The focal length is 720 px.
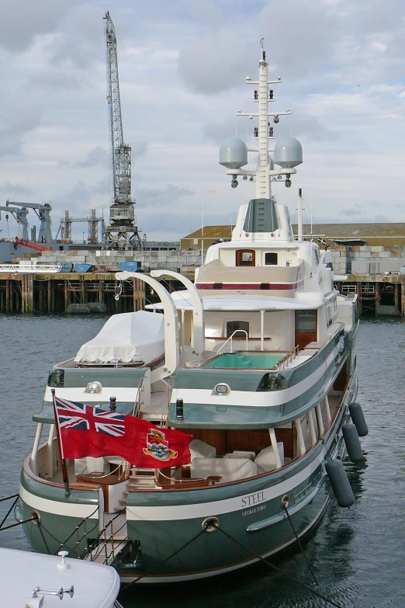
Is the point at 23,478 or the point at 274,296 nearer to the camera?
the point at 23,478

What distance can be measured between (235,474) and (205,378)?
6.32ft

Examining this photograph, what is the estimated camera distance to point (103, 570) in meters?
8.97

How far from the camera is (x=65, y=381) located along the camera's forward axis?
585 inches

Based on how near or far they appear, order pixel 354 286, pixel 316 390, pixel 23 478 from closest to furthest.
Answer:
pixel 23 478 → pixel 316 390 → pixel 354 286

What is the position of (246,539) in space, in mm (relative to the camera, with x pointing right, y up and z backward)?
(793, -4250, -13031)

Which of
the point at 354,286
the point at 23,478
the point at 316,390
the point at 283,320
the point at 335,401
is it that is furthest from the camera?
the point at 354,286

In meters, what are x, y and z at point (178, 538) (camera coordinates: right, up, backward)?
(-0.40, -3.98, -12.25)

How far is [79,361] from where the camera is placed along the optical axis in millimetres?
16000

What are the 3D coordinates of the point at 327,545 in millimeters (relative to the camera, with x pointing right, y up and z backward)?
(2775, -5377, -16062)

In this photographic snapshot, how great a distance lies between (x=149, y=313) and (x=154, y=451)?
7807mm

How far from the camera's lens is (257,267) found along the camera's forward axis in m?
21.0

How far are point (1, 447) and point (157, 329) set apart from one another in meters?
8.19

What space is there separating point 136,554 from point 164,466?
154 centimetres

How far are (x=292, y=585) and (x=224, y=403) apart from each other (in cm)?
375

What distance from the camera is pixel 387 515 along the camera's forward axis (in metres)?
18.0

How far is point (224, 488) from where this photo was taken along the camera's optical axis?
12.6m

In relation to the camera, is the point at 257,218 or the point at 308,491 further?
the point at 257,218

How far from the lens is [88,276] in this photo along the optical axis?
259ft

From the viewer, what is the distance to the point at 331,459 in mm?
18188

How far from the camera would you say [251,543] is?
43.2 feet

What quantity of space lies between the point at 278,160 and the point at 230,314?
25.8ft

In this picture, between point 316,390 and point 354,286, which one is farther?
point 354,286
